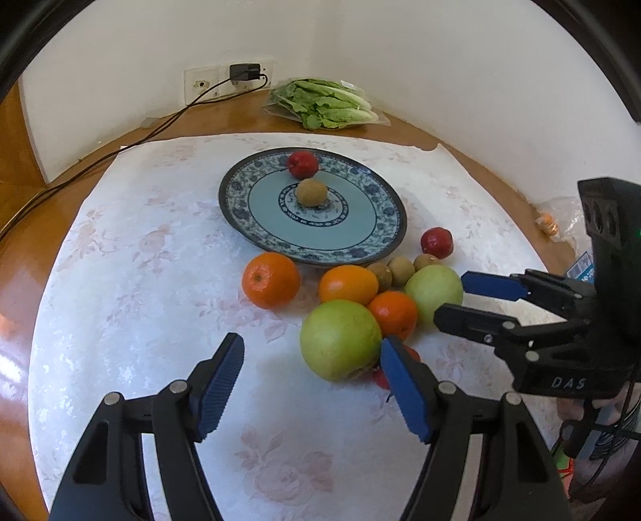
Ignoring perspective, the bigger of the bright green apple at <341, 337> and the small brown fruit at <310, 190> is the bright green apple.
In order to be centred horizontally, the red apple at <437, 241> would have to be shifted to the left.
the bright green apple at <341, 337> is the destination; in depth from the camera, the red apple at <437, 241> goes closer
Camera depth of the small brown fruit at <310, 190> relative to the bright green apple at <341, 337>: farther.
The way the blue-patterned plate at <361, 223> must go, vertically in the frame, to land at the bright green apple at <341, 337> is down.
